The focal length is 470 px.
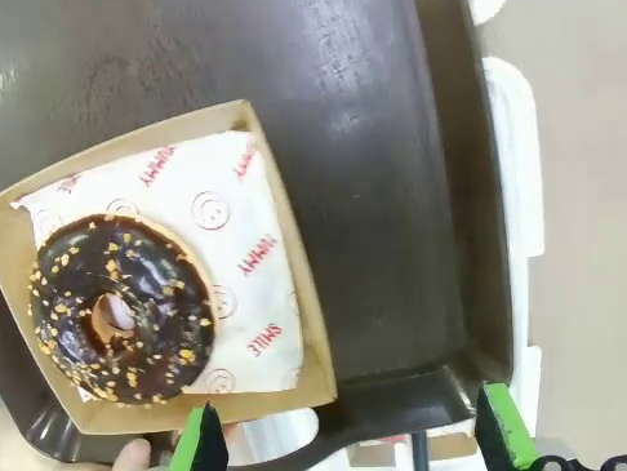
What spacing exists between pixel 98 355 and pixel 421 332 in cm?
16.2

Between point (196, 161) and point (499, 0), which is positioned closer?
point (196, 161)

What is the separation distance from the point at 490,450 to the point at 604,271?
15.44 inches

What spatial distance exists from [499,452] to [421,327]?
13.2 cm

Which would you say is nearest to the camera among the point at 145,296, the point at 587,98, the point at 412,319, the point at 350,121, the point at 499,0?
the point at 145,296

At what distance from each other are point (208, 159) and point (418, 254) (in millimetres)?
117

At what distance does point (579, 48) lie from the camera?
0.361m

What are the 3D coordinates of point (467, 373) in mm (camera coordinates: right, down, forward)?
(83, 73, 234)

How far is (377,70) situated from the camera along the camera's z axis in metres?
0.213

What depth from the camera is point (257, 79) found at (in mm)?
218

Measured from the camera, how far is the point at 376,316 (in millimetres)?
245

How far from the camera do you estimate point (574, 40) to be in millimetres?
360

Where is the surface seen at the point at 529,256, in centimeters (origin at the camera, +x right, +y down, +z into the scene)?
(21.0, 1.7, 42.3)

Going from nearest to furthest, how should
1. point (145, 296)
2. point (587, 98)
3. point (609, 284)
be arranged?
point (145, 296)
point (587, 98)
point (609, 284)

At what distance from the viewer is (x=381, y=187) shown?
226 mm

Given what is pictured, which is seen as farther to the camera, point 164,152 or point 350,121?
point 350,121

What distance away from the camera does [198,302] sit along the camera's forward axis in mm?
174

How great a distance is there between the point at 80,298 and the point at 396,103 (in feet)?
0.535

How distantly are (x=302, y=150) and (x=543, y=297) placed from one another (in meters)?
0.333

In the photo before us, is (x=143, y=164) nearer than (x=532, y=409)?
Yes

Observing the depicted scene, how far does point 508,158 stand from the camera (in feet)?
1.269

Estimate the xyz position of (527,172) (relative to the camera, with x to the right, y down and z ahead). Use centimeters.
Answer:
(18.4, -5.7, 37.6)

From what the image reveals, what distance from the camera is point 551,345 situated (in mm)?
448
